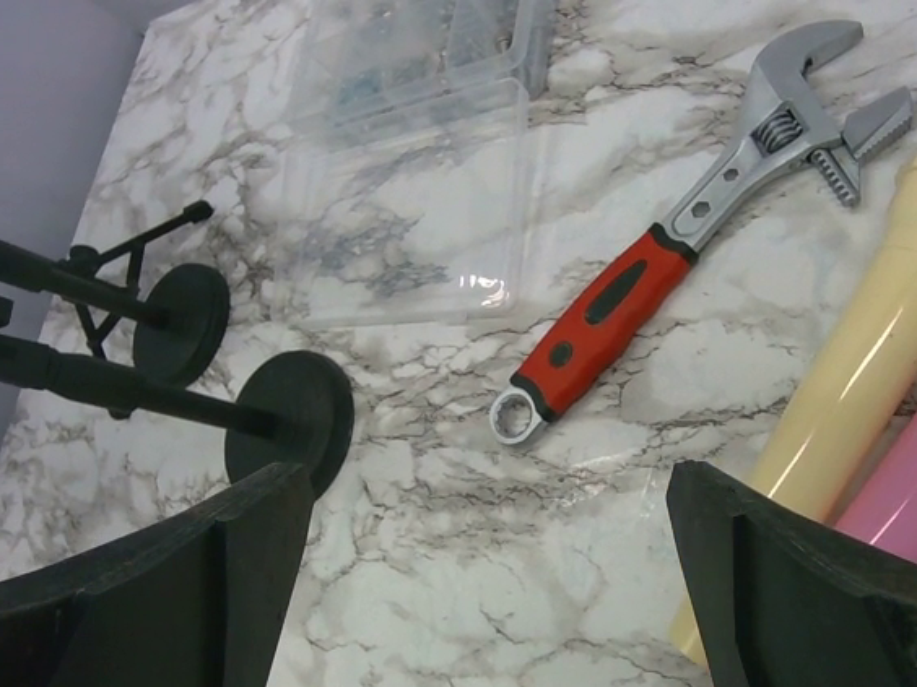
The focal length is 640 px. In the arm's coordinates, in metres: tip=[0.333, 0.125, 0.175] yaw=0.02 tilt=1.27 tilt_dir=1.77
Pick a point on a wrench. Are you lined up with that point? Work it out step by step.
Wrench: at (787, 133)
Going straight down, the gripper lands at: (688, 543)
Offset right in the image: about 0.071 m
Offset up in the image: about 0.177 m
Image right, in the arm's axes = (cos(yaw), sin(yaw)) = (cos(0.02), sin(0.02)) = (1.000, 0.020)
Image up, in the arm's axes = (-sin(yaw), cos(yaw)) = (-0.020, 1.000)
Move = offset right * image right + offset up * image up = 0.071 * (1.000, 0.020) + 0.177 * (-0.020, 1.000) = (0.067, 0.178) m
New position = tip + move = (0.333, 0.125) + (0.067, 0.178) = (0.400, 0.303) m
Length of the move = sqrt(0.067^2 + 0.178^2) = 0.190 m
Lined up (within 0.02 m)? 0.190 >= 0.02, so no
